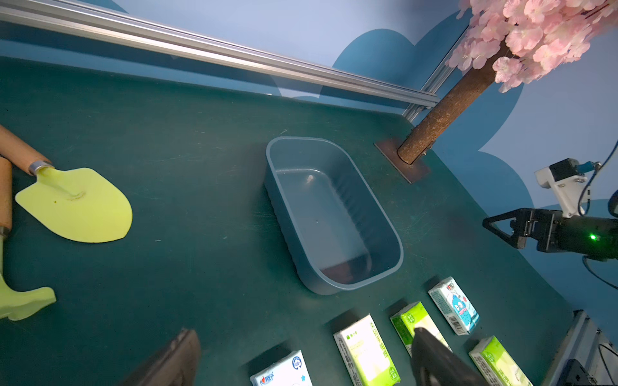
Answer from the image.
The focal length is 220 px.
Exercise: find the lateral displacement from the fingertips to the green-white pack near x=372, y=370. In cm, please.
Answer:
Relative to the jaws, the side-to-side position of the green-white pack near x=372, y=370 is 7.6 centimeters right.
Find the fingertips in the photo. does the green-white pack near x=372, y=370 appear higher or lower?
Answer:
In the photo, the green-white pack near x=372, y=370 appears lower than the fingertips.
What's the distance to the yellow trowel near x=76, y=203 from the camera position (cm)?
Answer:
The depth of the yellow trowel near x=76, y=203 is 23.1 centimeters.
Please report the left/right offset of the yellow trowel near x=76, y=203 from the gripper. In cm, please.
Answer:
To be in line with the yellow trowel near x=76, y=203, the fingertips should slide 24.5 centimeters left.
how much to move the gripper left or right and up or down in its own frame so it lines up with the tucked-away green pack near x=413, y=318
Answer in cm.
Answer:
The sideways and vertical offset from the gripper's axis to the tucked-away green pack near x=413, y=318 is 15.0 centimeters right and 17.5 centimeters down.
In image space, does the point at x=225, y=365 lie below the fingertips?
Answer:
Yes.
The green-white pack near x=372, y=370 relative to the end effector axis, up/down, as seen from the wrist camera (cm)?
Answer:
The TCP, moving up or down in the tool frame to center on the green-white pack near x=372, y=370, needs to go 17.4 centimeters down.
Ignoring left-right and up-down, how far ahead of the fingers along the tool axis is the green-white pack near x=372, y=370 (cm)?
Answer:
Along the tool axis, the green-white pack near x=372, y=370 sits beyond the tool tip by 7.7 centimeters.
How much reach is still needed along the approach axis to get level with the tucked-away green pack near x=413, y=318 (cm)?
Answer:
The forward offset of the tucked-away green pack near x=413, y=318 from the gripper's fingertips along the tool axis is 14.0 centimeters.
